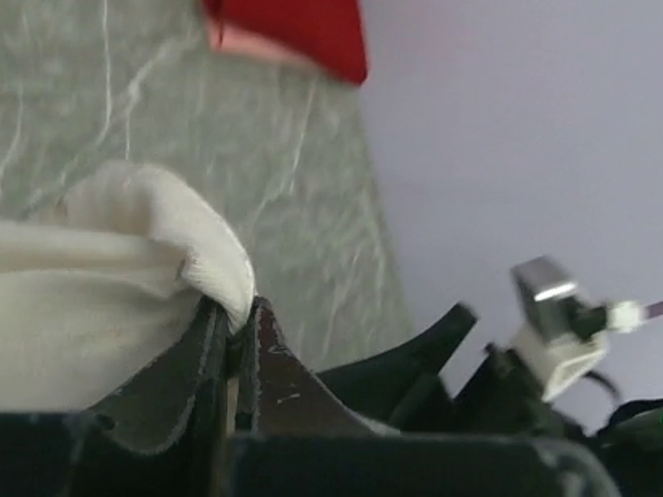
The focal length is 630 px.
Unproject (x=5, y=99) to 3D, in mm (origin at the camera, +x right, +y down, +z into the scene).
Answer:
(-242, -111, 445)

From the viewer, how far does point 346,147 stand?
0.807m

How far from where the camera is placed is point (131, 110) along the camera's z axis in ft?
1.770

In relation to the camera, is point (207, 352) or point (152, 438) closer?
point (152, 438)

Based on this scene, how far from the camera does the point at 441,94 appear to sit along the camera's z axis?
0.809 meters

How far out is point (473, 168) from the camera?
0.802 m

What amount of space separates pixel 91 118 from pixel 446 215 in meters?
0.479

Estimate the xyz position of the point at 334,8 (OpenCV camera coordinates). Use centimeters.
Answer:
(0.3, -28.3, 74.3)

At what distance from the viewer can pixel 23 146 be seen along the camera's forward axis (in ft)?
1.481

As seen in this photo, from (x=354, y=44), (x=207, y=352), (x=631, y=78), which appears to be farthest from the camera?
(x=354, y=44)

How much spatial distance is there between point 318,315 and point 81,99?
0.342 m

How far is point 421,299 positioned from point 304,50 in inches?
14.42

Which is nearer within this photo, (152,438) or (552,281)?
(152,438)

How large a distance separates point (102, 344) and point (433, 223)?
712 millimetres

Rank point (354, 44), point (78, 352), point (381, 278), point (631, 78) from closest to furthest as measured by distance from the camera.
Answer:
point (78, 352), point (631, 78), point (354, 44), point (381, 278)

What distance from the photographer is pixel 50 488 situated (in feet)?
0.107

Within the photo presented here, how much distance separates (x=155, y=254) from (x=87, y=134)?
387mm

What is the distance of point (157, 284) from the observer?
157 mm

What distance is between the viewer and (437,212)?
836 millimetres

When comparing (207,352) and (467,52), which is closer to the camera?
(207,352)

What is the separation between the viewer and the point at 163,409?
0.080 meters

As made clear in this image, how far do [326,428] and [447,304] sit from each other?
791 mm

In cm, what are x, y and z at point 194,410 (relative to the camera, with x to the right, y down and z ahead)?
(-1.8, 2.1, 8.1)
